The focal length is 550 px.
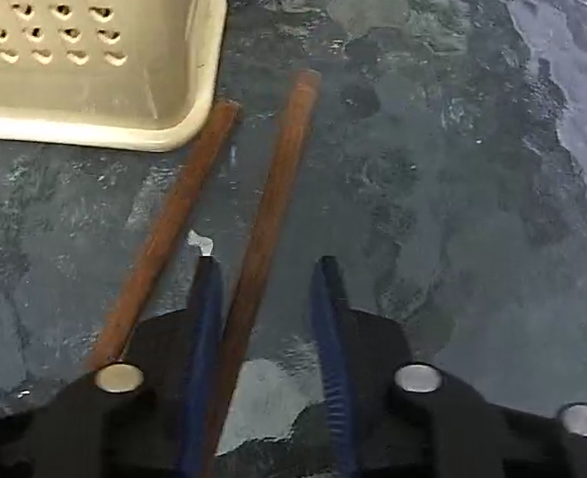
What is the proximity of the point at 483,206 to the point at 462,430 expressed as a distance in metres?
0.086

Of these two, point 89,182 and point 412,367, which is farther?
point 89,182

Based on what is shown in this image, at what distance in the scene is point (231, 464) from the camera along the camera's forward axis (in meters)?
0.121

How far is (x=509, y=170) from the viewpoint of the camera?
149 millimetres

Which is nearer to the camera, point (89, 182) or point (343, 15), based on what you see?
point (89, 182)

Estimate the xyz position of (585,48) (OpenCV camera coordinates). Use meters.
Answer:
(0.104, -0.062, 0.167)

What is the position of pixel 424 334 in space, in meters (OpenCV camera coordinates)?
(0.032, 0.024, 0.134)

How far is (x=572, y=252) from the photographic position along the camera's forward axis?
0.142 m

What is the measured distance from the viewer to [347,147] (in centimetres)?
14.9

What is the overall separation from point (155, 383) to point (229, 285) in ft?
0.167

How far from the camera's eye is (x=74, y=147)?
0.472 feet

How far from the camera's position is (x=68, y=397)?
0.254 ft

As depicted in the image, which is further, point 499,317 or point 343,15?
point 343,15

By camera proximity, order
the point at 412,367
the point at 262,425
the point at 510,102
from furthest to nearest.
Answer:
the point at 510,102, the point at 262,425, the point at 412,367

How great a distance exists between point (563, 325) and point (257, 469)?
86 mm

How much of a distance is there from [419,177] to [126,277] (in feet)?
0.267

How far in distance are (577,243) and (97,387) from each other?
0.128m

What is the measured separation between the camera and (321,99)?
0.154m

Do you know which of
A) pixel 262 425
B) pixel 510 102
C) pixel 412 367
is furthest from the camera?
pixel 510 102

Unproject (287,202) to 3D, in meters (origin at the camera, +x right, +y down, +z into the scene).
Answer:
(-0.002, -0.009, 0.143)

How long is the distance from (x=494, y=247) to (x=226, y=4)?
0.107m

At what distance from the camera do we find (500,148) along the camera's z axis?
0.497 ft

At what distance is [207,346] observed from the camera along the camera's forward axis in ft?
0.327
